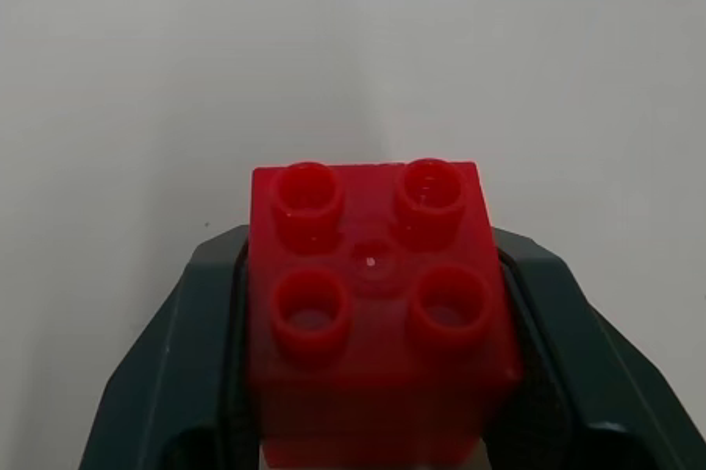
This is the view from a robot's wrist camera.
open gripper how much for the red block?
Roughly 2.9 cm

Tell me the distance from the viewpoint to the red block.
Roughly 6.7 cm

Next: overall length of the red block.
Roughly 4.1 cm

